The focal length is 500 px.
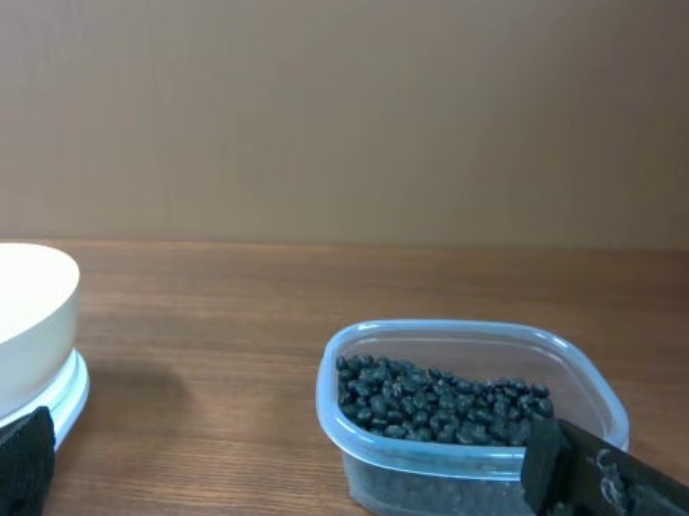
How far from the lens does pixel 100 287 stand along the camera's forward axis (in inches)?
20.52

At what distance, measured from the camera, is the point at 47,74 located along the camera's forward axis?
554 millimetres

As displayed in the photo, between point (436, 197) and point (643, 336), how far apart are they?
0.845ft

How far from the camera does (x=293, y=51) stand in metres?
0.545

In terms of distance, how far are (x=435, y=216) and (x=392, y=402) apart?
0.373 meters

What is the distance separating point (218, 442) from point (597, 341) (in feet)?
1.103

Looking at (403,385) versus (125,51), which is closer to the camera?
(403,385)

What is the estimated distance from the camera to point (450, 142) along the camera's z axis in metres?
0.589

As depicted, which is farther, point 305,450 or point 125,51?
point 125,51

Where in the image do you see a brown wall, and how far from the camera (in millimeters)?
(302,105), 571 millimeters

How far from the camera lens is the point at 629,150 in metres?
0.593

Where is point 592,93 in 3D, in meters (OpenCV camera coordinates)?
(0.267, -0.179, 0.566)

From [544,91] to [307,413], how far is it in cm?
43.3

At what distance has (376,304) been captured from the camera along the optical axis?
505 mm

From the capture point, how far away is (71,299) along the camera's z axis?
1.006 ft

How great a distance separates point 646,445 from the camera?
351mm

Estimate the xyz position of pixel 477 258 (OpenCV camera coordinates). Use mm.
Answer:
(155, 0, 609)

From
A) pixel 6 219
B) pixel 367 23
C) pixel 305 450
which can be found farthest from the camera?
pixel 6 219
